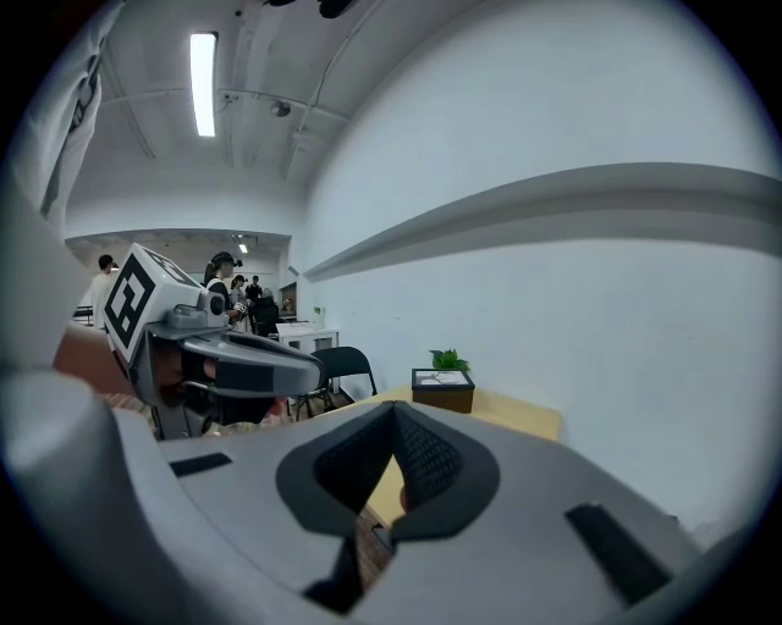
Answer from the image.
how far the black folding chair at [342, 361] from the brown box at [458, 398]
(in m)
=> about 0.796 metres
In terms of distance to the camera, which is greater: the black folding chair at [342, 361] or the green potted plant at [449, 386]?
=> the black folding chair
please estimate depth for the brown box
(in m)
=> about 0.555 metres
